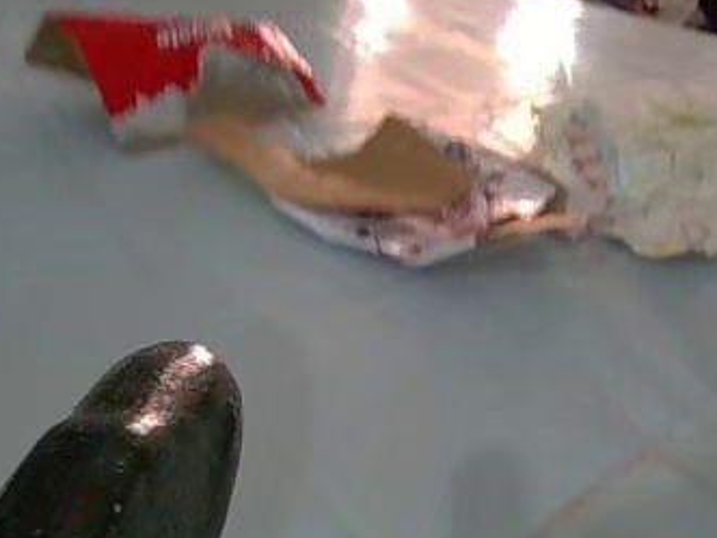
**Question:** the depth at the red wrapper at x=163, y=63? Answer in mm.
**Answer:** around 389 mm

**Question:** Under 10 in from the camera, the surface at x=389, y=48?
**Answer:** no

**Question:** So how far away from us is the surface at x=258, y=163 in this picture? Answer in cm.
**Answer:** around 36.3 cm

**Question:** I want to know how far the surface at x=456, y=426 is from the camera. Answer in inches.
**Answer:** around 10.3 in

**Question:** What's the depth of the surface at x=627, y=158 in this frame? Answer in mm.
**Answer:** around 440 mm

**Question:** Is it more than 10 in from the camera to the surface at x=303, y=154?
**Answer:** yes

